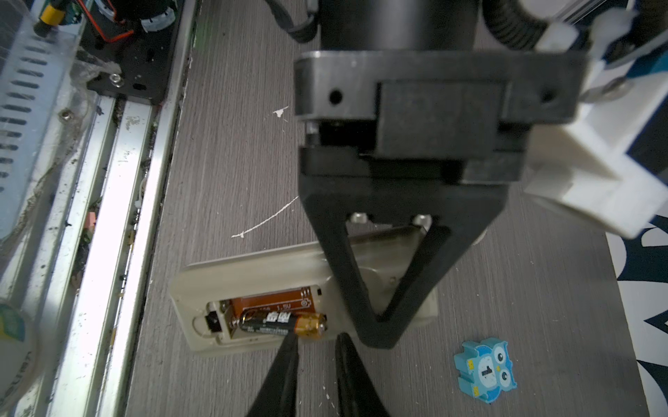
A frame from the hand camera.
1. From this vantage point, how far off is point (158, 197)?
22.1 cm.
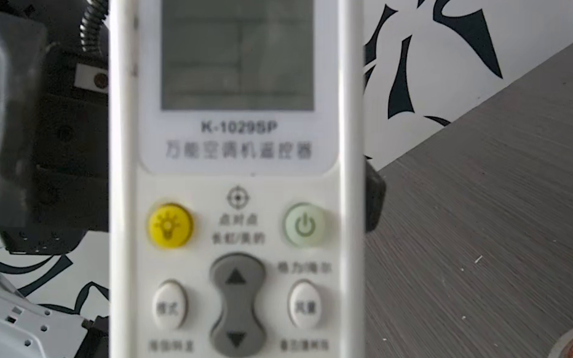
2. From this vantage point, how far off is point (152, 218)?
7.0 cm.
